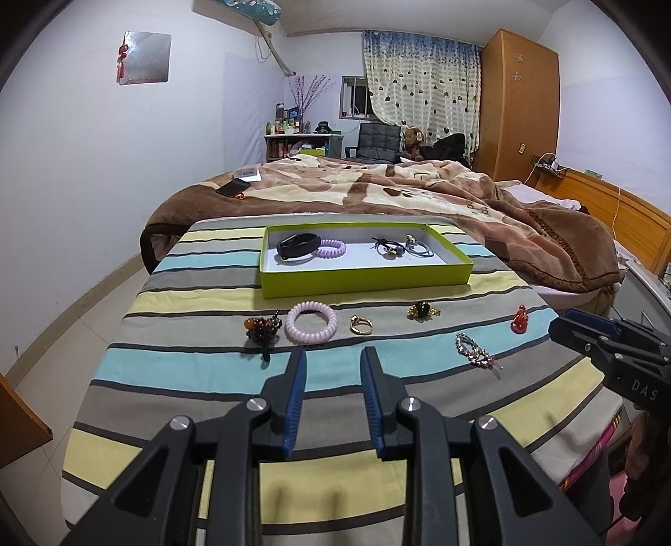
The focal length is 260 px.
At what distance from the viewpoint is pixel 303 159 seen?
5.037ft

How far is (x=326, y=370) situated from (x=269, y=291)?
0.117m

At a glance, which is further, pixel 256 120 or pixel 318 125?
pixel 318 125

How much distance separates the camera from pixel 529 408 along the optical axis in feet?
0.527

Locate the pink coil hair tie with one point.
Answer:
(311, 322)

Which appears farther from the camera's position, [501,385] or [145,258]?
[145,258]

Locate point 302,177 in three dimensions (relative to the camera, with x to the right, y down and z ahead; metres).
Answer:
(-0.138, -0.522, 1.135)

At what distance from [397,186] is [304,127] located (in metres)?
2.001

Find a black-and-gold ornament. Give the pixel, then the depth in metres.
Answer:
(422,312), 0.269 metres

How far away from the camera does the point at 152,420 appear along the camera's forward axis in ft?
0.473

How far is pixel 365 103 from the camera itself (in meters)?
2.273

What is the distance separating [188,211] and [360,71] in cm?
259.2

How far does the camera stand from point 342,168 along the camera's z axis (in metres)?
1.418

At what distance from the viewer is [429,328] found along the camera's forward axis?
256 mm

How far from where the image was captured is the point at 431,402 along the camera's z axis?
0.587 feet

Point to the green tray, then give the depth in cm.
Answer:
(365, 284), 29.7 cm

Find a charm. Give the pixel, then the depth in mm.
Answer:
(388, 248), 379 mm

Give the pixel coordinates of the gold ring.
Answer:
[361,326]

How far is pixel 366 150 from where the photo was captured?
2.400 meters

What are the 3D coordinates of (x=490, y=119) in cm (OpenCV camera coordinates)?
(140.5, -149.7, 160.0)

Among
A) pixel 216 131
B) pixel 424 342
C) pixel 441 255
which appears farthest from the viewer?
pixel 216 131

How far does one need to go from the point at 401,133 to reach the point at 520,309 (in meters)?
2.586
